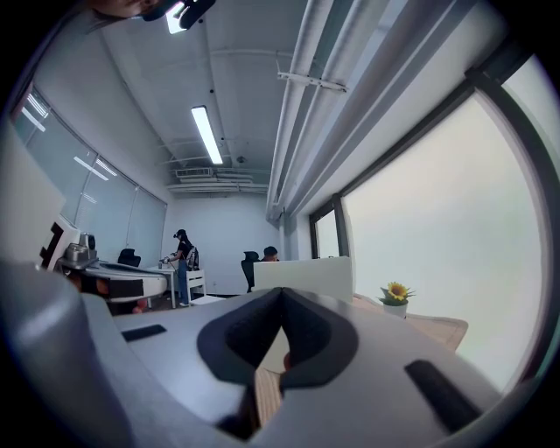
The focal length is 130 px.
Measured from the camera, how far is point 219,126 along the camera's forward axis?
6.909 ft

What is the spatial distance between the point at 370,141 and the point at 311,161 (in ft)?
2.29

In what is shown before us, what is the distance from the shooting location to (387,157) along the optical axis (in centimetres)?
83.9

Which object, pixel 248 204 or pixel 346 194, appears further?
pixel 248 204

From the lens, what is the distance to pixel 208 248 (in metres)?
3.06

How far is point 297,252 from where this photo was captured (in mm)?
2431

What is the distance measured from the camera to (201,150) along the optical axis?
2.62 m

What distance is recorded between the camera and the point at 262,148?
263.3 centimetres

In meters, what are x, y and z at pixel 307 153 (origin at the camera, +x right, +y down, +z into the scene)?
(0.233, -0.667, 1.171)

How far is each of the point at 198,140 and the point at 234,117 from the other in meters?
1.04

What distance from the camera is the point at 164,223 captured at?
2.85m

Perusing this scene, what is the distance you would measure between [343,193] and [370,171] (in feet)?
1.60

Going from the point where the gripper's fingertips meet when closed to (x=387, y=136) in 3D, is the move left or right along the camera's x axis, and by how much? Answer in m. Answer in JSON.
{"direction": "right", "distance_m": 0.730}

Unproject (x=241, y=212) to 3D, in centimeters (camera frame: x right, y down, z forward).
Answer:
(-110.1, -29.6, 344.4)

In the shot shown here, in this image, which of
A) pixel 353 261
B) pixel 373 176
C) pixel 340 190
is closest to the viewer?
pixel 373 176

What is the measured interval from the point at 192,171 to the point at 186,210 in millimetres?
1101

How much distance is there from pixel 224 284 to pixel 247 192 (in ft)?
8.22

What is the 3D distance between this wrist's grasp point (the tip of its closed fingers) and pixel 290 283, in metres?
0.22

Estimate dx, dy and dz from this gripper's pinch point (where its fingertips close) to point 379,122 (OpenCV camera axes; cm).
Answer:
(59.7, -67.0, 48.3)

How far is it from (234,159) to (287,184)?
6.352 feet

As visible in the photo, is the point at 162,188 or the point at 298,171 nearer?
the point at 298,171

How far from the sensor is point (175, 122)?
1.79 metres

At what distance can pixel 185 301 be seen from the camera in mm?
2094

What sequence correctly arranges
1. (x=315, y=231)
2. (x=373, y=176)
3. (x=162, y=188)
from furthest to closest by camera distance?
(x=162, y=188) > (x=315, y=231) > (x=373, y=176)

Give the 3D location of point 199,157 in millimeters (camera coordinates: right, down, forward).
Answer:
(-1810, -1408, 2407)

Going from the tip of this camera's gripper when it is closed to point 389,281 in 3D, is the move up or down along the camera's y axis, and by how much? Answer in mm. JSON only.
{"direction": "down", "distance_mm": 438}
